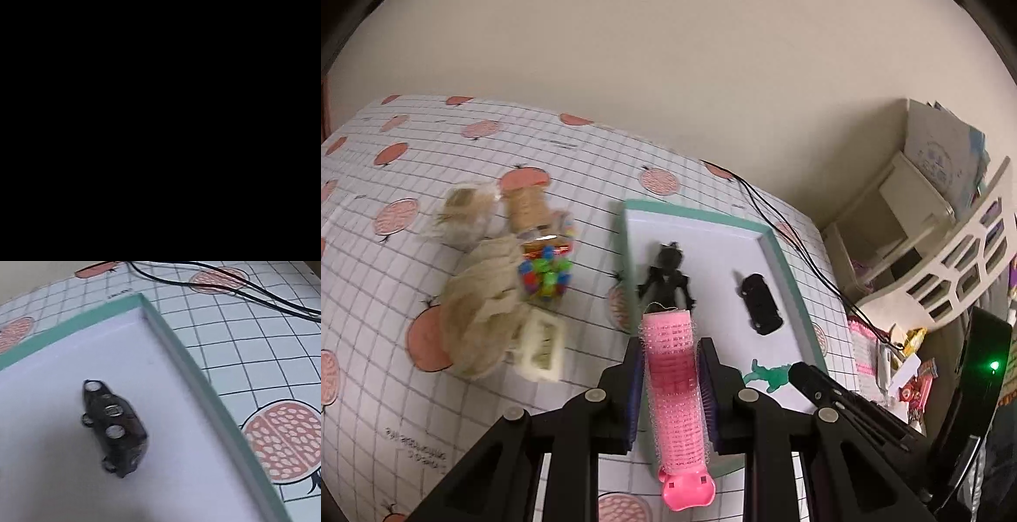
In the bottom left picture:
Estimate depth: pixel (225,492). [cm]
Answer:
Around 17.3cm.
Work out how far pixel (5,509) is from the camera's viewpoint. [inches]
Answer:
Around 7.5in.
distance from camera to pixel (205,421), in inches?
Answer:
Around 8.2in.
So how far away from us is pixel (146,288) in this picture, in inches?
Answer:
Around 13.7in.
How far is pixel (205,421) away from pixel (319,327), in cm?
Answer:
Around 15.7cm.
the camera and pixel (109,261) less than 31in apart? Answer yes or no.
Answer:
Yes.
